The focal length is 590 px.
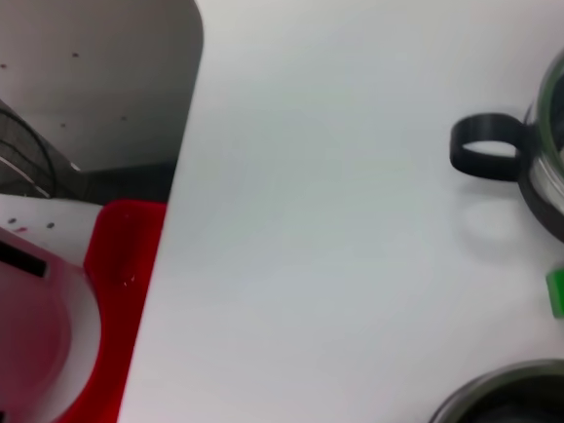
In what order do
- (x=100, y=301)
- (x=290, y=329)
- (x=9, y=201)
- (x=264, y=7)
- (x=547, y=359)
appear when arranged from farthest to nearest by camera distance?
1. (x=9, y=201)
2. (x=100, y=301)
3. (x=264, y=7)
4. (x=290, y=329)
5. (x=547, y=359)

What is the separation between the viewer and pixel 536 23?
0.802 feet

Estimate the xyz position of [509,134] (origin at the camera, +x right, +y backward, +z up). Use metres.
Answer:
(0.076, -0.196, 0.026)

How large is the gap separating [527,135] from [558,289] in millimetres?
54

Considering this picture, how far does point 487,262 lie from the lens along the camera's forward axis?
0.216m

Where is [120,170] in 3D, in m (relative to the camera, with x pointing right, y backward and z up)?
(-0.305, -1.127, 0.078)

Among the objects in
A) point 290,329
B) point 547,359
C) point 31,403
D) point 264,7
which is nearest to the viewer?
point 547,359

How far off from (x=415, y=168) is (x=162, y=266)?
0.108 metres

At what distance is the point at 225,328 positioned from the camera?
22.3 cm

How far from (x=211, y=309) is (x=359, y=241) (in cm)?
6.2

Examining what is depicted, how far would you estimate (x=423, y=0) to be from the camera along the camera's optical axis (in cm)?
25.7

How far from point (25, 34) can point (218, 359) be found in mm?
646

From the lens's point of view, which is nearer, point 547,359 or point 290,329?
point 547,359

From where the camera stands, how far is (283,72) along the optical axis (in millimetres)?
256

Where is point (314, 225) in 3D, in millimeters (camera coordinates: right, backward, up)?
(13, -231, -6)

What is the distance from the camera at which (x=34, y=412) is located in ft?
2.079

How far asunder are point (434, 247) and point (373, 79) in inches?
3.02

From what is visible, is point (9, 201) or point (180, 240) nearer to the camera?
point (180, 240)

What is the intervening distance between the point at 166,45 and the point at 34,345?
37.9 cm

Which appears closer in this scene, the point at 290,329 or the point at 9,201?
the point at 290,329

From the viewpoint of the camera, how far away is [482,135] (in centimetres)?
19.8

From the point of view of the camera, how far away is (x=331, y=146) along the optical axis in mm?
241

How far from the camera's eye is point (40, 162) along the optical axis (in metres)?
1.200
